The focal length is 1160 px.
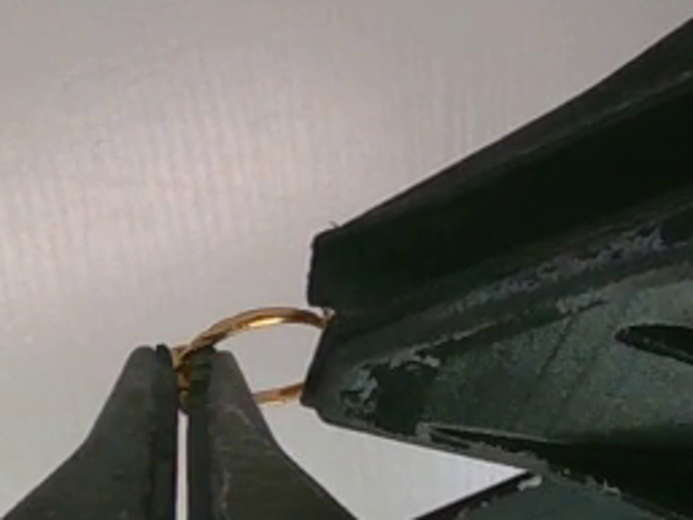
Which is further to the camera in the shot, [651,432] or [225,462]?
[651,432]

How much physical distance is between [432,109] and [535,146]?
230 millimetres

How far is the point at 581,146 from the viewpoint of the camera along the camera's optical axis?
0.141m

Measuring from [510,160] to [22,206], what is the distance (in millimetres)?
203

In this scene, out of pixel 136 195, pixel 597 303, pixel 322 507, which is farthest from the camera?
pixel 136 195

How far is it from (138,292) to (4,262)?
4.4 cm

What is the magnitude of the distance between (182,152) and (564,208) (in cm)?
20.8

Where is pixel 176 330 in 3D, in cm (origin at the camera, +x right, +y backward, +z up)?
(-5.4, -35.7, -2.2)

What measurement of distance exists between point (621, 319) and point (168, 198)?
221mm

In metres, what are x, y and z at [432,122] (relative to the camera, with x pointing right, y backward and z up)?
(0.026, -0.372, 0.044)

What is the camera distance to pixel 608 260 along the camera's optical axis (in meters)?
0.128

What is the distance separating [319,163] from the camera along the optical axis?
35.8 centimetres

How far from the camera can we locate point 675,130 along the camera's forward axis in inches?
5.38

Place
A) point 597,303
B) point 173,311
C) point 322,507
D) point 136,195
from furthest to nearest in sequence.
point 173,311
point 136,195
point 597,303
point 322,507

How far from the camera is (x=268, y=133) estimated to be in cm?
34.5

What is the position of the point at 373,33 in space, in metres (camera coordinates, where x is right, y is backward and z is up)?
(0.007, -0.347, 0.068)

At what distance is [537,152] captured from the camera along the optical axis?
142 millimetres

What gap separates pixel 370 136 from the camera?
1.189 feet

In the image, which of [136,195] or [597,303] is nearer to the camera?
[597,303]

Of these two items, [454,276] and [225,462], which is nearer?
[225,462]

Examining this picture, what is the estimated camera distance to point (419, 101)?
1.202ft

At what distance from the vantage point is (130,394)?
0.392 ft
